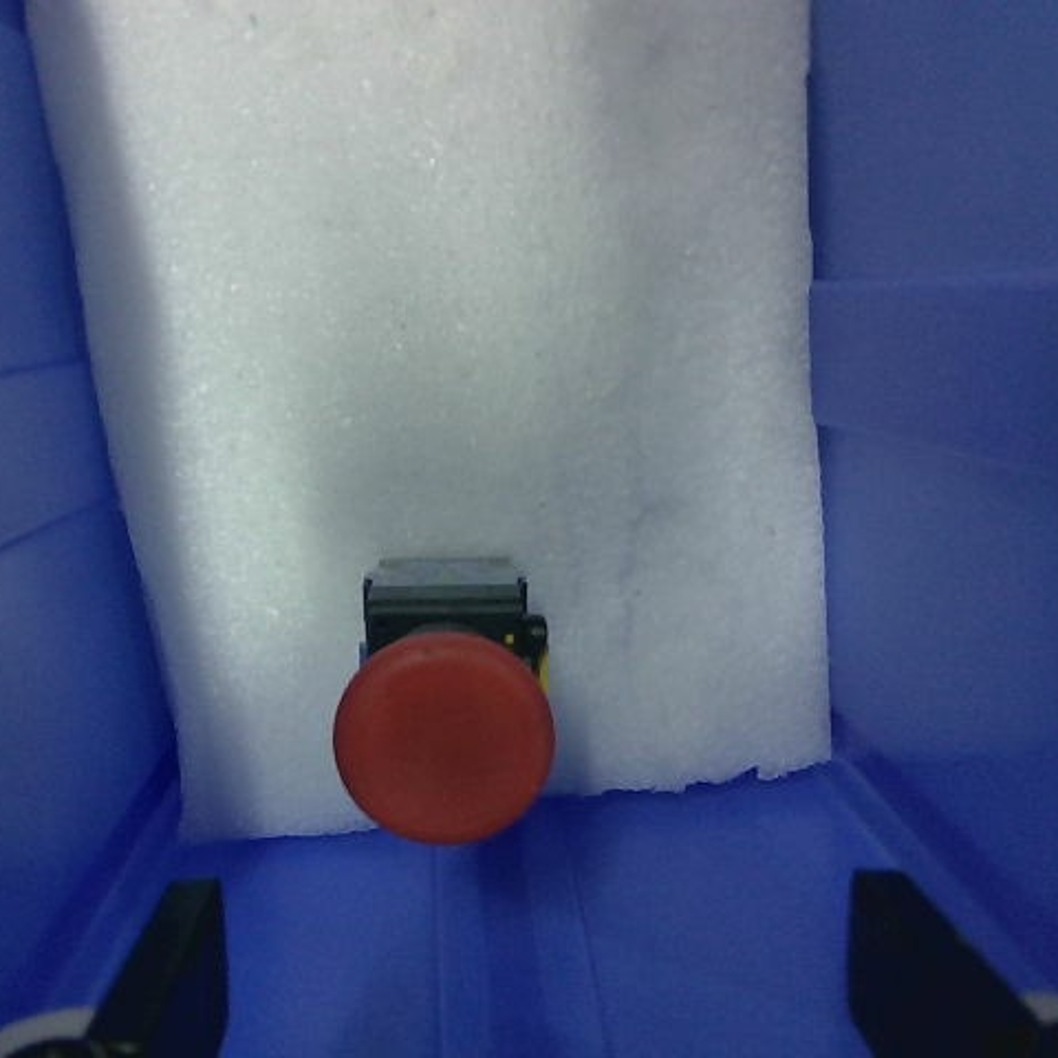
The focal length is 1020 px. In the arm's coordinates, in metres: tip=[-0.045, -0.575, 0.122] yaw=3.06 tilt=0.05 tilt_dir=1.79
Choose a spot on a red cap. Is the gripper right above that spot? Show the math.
Red cap: pixel (446, 737)
Going straight down, the gripper lands at: (496, 703)
Offset right in the image ≈ -0.013 m
Offset up in the image ≈ 0.021 m (measured in the arm's xy plane; from this camera angle, the point appears below the landing spot)
Image right, in the arm's axes = (cos(yaw), sin(yaw)) = (cos(3.06), sin(3.06)) = (-0.997, 0.082)
Image up, in the arm's axes = (-sin(yaw), cos(yaw)) = (-0.082, -0.997)
Move = offset right × image right + offset up × image up = -0.013 × (-0.997, 0.082) + 0.021 × (-0.082, -0.997) = (0.011, -0.022) m
New position = tip + move = (-0.045, -0.575) + (0.011, -0.022) = (-0.034, -0.597) m
Distance to move = √(0.011² + (-0.022)²) = 0.025 m
Lined up (within 0.02 m)? 0.025 ≥ 0.02, so no
